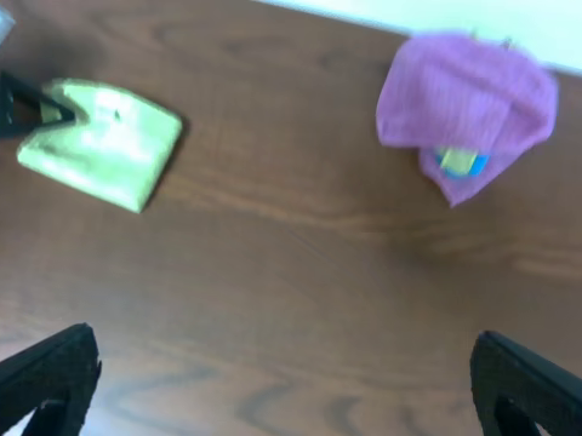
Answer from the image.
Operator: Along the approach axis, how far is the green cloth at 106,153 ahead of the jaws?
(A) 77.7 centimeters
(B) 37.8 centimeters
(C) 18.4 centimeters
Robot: B
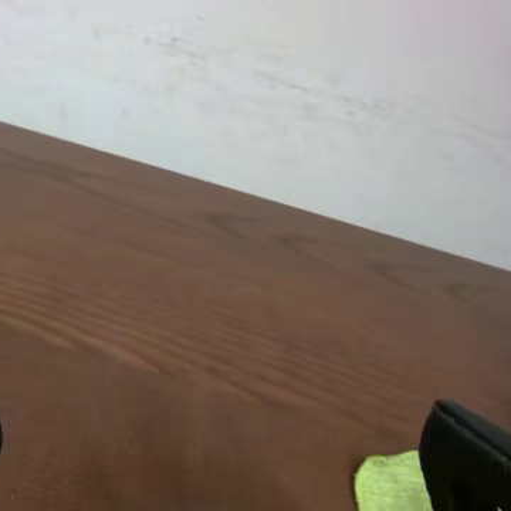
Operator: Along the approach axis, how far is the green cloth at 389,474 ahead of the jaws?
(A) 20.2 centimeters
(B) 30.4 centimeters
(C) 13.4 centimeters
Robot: C
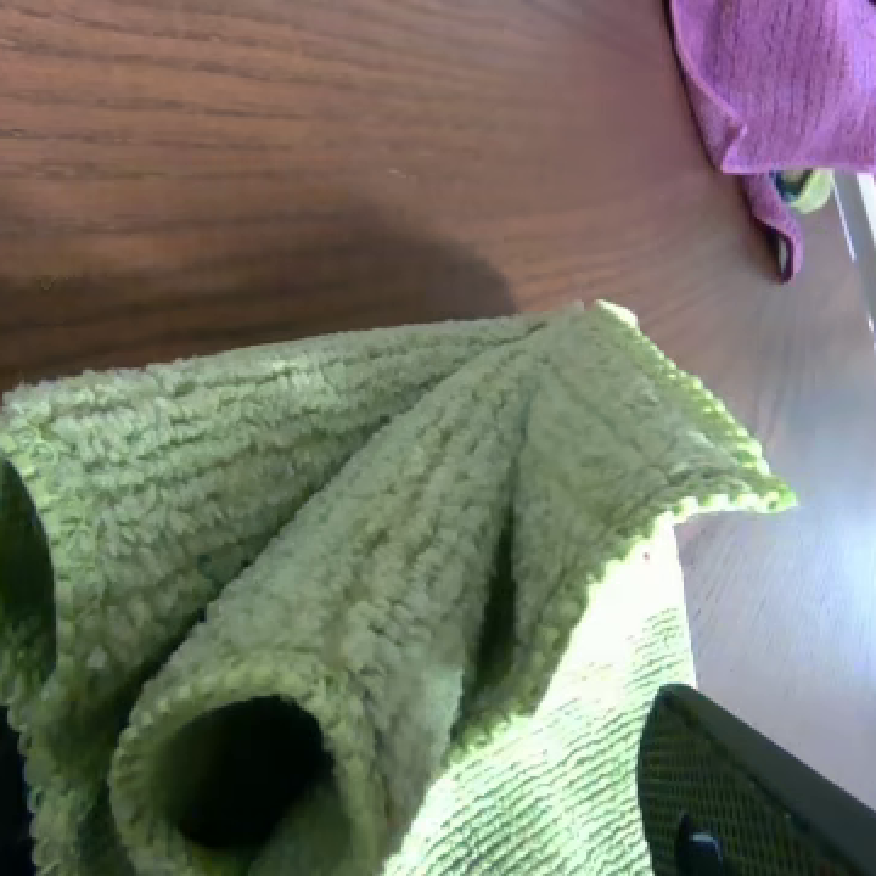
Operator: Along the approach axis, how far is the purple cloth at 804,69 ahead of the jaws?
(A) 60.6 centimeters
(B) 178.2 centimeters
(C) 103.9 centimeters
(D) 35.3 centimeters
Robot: D
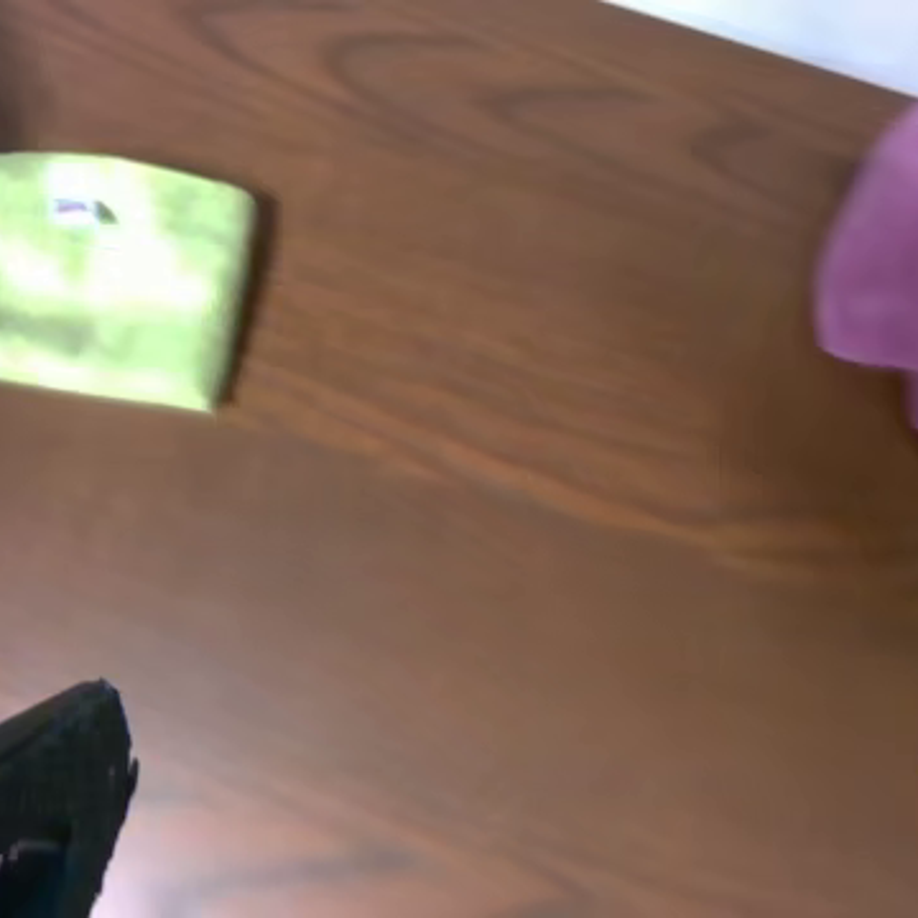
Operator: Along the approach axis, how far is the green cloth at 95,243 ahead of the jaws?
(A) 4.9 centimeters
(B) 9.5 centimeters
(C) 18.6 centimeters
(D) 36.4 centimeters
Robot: D
